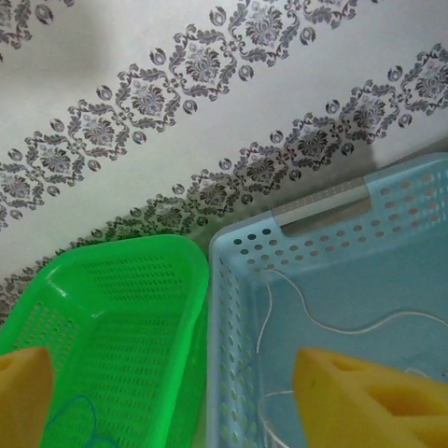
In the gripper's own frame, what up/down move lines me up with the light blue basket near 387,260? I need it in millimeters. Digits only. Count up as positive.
-97
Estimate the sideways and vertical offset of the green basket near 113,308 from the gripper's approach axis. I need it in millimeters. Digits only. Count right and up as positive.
-76, -236
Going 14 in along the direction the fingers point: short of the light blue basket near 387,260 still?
No.
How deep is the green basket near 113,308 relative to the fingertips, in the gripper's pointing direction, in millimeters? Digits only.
324
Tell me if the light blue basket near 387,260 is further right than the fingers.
Yes.
